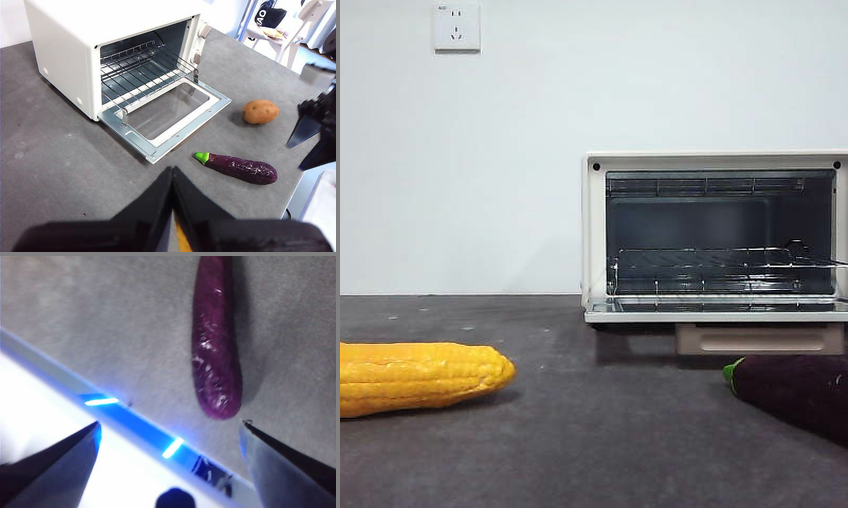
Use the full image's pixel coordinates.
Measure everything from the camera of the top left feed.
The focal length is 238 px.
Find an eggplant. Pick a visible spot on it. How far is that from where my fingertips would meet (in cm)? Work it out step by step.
Where the fingertips would meet: pixel (174, 183), depth: about 12.3 cm
Eggplant: pixel (236, 168), depth: about 47.6 cm
Forward = object depth - fingertip depth = 47.6 - 12.3 = 35.3 cm
Right of the fingertips: about 12.7 cm
Down from the fingertips: about 5.4 cm
Total distance = sqrt(forward^2 + right^2 + down^2) = sqrt(35.3^2 + 12.7^2 + 5.4^2) = 37.9 cm
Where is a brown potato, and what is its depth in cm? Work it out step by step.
Location: (261, 111)
Opposite edges: (242, 111), (279, 111)
Apparent span = 279 - 242 = 37 px
Physical span: about 9.0 cm
Distance = focal length * physical span / apparent span = 238 * 9.0 / 37 = 57.9 cm
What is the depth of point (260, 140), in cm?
58.7
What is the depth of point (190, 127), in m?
0.504
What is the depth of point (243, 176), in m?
0.478
